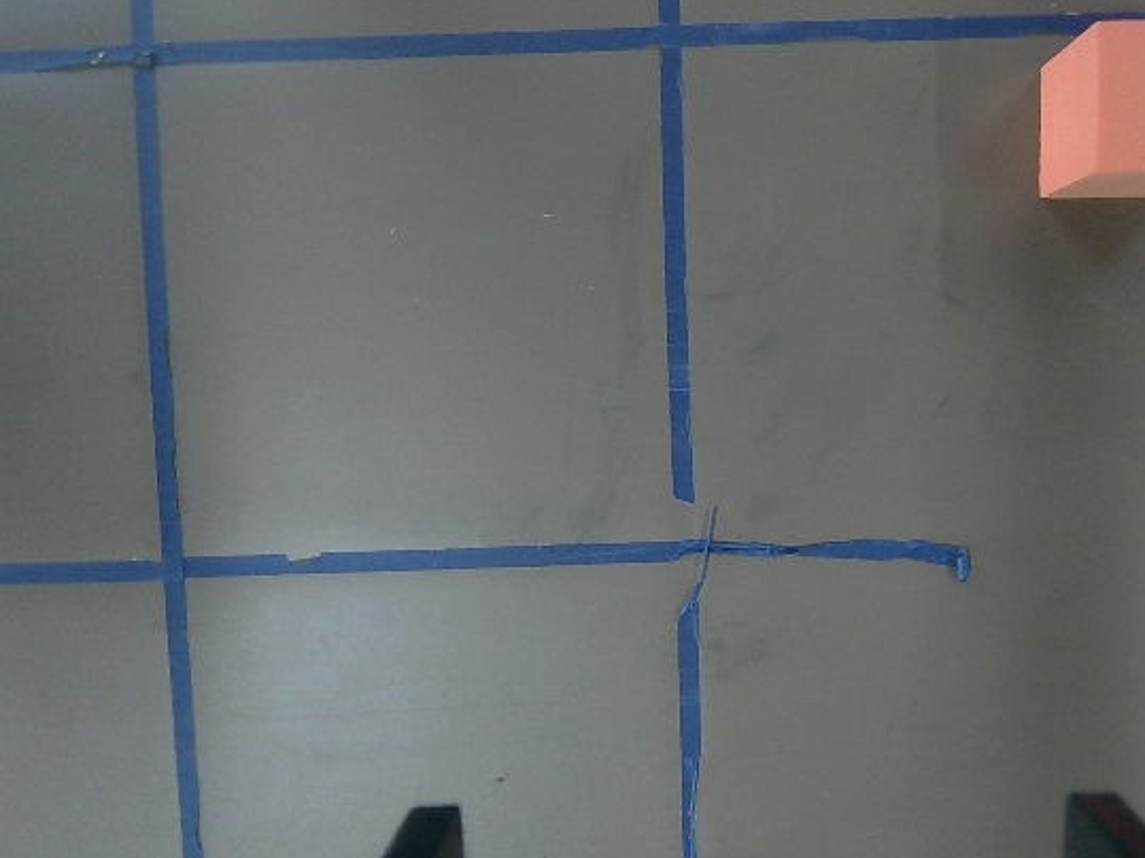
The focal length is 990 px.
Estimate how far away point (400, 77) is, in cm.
45.5
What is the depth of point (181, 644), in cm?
47.4
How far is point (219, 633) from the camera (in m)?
0.47
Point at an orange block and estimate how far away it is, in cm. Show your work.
Position in the image: (1139, 92)
Endpoints: (1141, 22), (1141, 196)
Apparent span = 196 - 22 = 174 px
True span ≈ 7.3 cm
Depth = focal length × true span / apparent span = 990 × 7.3 / 174 = 41.5 cm
